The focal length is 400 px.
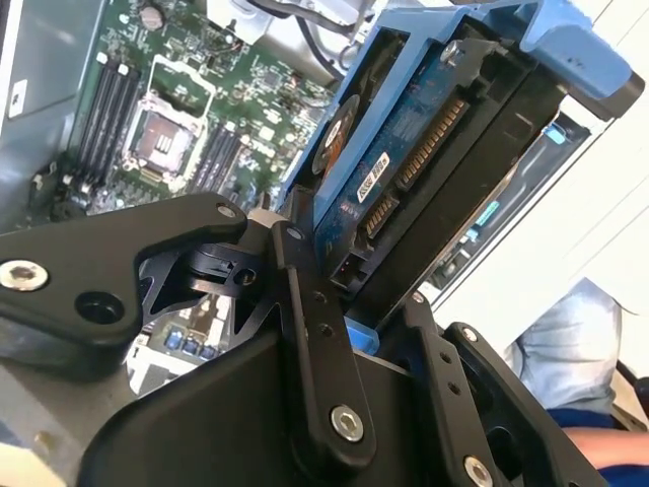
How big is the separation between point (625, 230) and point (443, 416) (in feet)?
2.118

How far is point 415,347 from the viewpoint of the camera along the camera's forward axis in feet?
0.330

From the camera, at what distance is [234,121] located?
444 mm

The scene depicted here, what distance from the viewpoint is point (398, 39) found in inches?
5.68

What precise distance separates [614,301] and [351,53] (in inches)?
33.56

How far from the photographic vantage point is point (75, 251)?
0.238 feet

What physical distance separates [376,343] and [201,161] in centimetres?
40.2

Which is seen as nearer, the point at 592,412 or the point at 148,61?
the point at 148,61

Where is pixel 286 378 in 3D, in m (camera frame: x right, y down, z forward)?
(-0.007, 0.026, 0.075)

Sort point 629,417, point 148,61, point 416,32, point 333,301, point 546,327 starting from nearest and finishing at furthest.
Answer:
point 333,301, point 416,32, point 148,61, point 546,327, point 629,417

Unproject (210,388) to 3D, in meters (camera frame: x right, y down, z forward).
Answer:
(-0.019, 0.025, 0.068)

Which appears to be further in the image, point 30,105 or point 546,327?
point 546,327

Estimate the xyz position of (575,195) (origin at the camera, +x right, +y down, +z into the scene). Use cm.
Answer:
(33.8, -6.2, 53.2)

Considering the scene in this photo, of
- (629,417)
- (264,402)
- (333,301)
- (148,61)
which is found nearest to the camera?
(264,402)

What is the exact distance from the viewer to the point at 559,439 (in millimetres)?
89

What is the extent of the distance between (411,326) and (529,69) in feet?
0.222

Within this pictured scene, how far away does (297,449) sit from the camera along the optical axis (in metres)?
0.064

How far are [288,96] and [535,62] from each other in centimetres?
37.8

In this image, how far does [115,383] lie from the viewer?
0.065 metres

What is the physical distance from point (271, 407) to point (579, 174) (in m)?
0.573

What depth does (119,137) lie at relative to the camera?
17.74 inches

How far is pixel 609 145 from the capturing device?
0.494 meters

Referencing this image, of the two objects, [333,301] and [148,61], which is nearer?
[333,301]
